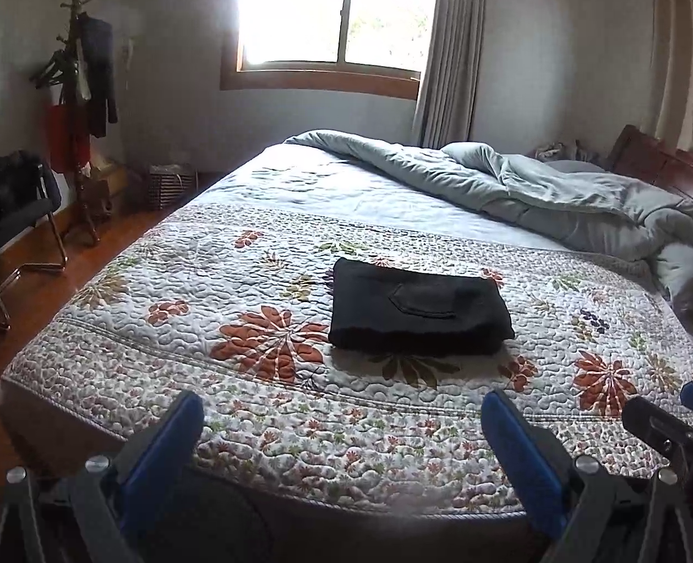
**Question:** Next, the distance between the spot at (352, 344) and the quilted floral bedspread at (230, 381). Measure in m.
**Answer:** approximately 0.187 meters

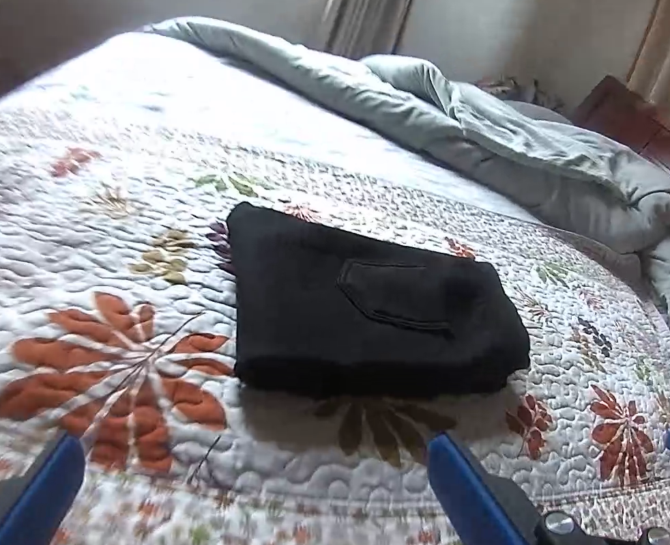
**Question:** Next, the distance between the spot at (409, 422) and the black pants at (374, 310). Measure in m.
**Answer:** approximately 0.107 meters

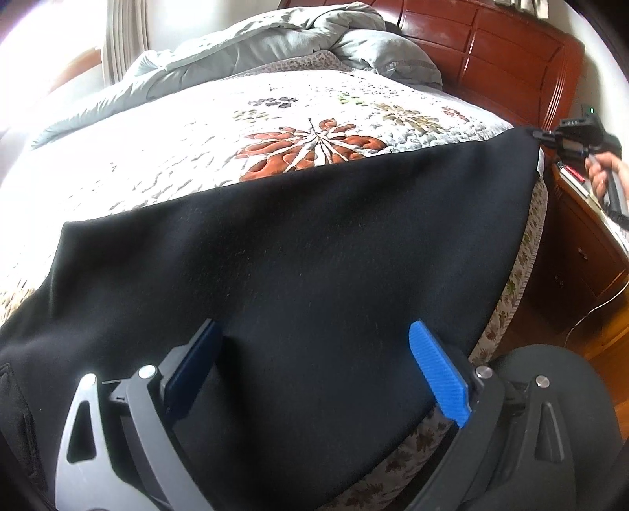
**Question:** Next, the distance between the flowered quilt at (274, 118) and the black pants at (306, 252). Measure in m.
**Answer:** approximately 0.247 meters

